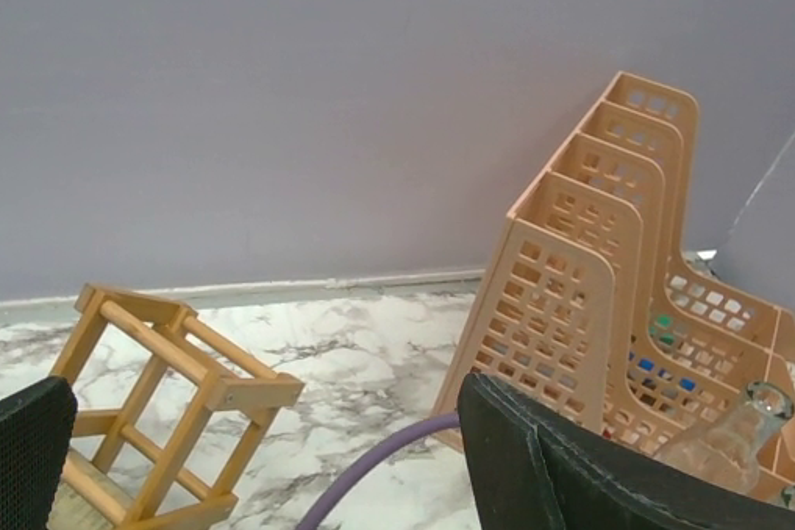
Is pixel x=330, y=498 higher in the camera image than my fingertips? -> No.
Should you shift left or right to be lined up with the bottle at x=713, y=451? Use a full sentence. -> Measured against the claw, the bottle at x=713, y=451 lies right.
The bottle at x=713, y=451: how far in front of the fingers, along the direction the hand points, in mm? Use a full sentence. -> The gripper's remaining advance to be level with the bottle at x=713, y=451 is 125mm.
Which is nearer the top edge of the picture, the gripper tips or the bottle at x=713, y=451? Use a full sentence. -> The gripper tips are nearer the top of the picture than the bottle at x=713, y=451.
